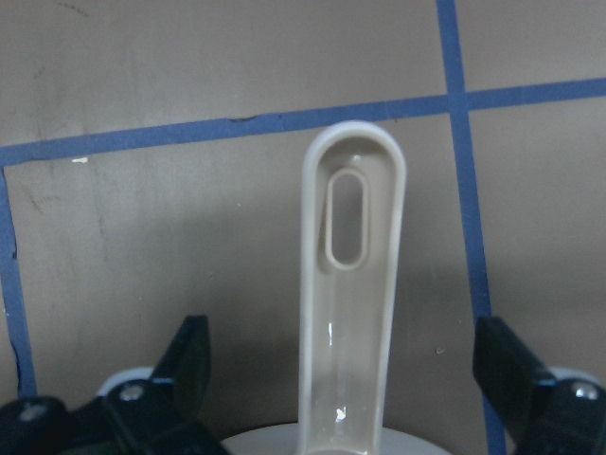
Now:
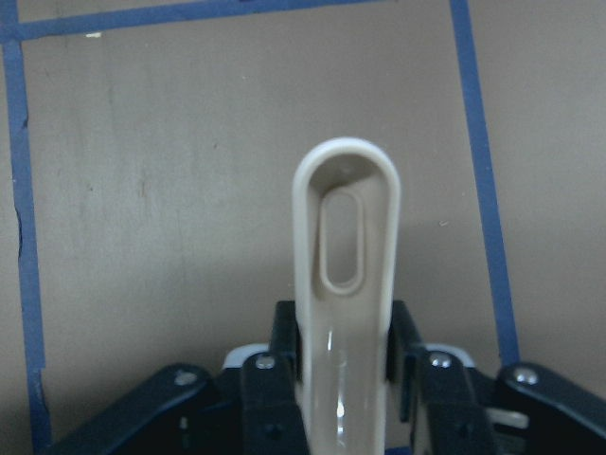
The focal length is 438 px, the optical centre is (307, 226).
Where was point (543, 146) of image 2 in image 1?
[541, 272]
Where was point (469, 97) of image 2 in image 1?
[469, 222]
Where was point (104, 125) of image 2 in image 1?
[97, 257]
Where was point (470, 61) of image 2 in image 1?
[470, 184]
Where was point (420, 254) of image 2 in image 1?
[418, 382]
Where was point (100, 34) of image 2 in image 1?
[87, 159]
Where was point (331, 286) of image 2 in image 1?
moved
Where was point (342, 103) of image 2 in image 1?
[340, 230]
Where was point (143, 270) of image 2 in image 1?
hidden
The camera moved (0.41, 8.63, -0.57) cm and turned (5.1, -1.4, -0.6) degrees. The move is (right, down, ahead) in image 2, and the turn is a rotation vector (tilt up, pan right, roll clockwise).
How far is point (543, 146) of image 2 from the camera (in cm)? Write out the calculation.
Same point in image 1: (541, 272)
Lens distortion: small
With the camera's turn undone = (541, 272) rotated by (-5.1, 1.4, 0.6) degrees = (558, 315)
Parallax in y = 315 - 146 = 169 px
Pixels from centre = 315 - 226 = 89 px
Depth = (focal length × move down - pixels from centre × move ahead) / parallax = (438 × 8.63 - 89 × (-0.57)) / 169 = (3779.94 - (-50.73)) / 169 = 3830.67 / 169 = 22.7 cm
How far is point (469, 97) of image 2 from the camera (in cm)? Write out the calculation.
Same point in image 1: (469, 222)
Lens distortion: small
With the camera's turn undone = (469, 222) rotated by (-5.1, 1.4, 0.6) degrees = (482, 263)
Parallax in y = 263 - 97 = 166 px
Pixels from centre = 263 - 226 = 37 px
Depth = (focal length × move down - pixels from centre × move ahead) / parallax = (438 × 8.63 - 37 × (-0.57)) / 166 = (3779.94 - (-21.09)) / 166 = 3801.03 / 166 = 22.9 cm
